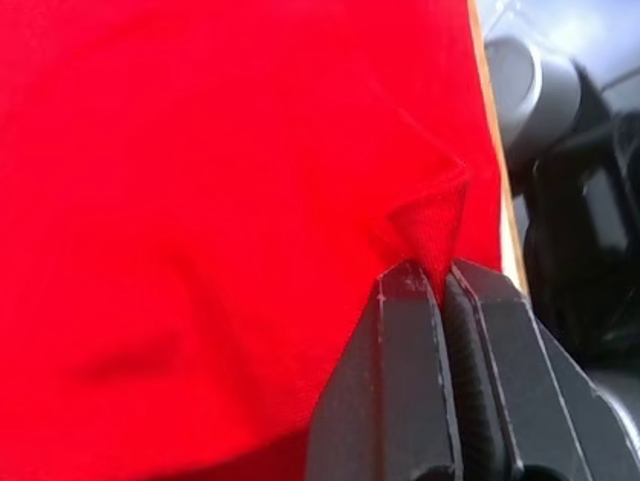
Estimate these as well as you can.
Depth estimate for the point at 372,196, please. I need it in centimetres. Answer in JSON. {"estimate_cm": 11.1}
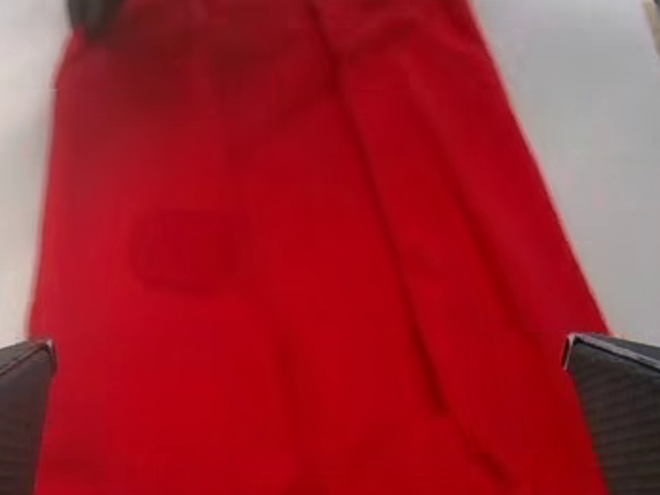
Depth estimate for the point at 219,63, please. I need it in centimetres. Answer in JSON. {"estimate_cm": 33.0}
